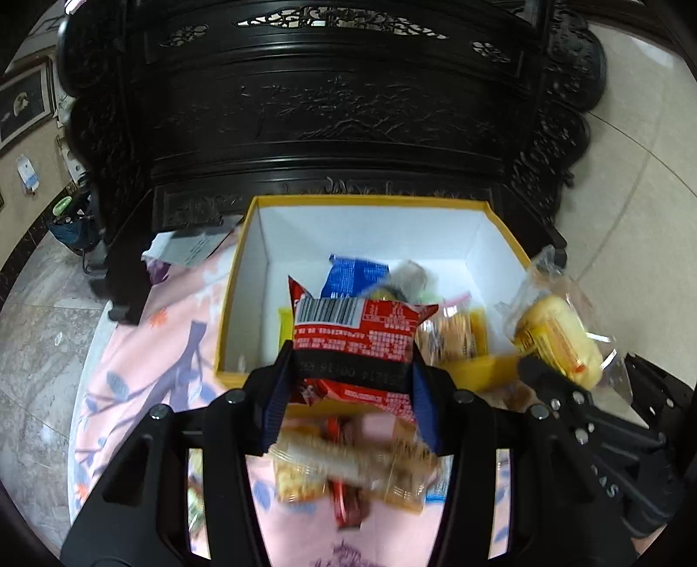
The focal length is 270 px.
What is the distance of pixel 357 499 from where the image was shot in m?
0.180

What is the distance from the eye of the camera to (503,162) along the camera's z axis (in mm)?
395

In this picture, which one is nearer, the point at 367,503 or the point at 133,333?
the point at 367,503

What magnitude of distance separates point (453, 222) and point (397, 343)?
0.302 m

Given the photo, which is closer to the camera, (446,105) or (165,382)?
(165,382)

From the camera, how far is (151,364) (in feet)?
0.819

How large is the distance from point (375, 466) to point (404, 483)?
4.3cm

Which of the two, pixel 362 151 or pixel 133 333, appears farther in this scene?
pixel 362 151

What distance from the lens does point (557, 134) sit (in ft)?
0.868

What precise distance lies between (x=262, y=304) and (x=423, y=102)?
362mm

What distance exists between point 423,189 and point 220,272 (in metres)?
0.338

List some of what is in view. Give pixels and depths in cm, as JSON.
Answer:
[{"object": "cake", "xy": [558, 336], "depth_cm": 10.5}, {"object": "dark carved wooden cabinet", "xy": [349, 109], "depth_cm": 31.6}, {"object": "red snack packet", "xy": [353, 332], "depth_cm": 10.2}, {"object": "blue packet", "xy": [355, 275], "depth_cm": 32.7}, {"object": "pink floral cloth", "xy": [144, 375], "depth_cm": 23.8}]

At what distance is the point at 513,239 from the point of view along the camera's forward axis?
0.286 meters

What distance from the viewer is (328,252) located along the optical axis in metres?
0.377

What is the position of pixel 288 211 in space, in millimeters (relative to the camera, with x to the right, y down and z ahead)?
(-74, -82, 321)

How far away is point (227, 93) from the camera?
0.879 feet

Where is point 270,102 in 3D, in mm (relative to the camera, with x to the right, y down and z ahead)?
(-103, -233, 292)

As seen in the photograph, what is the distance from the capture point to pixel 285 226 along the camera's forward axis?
0.338m
